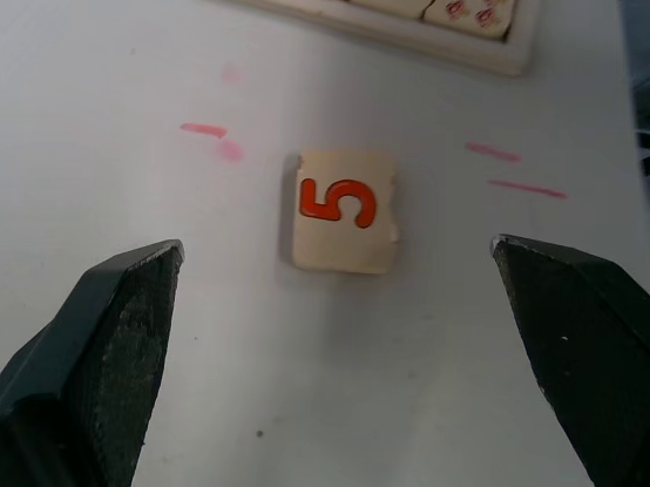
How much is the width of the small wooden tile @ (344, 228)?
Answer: Probably around 26 millimetres.
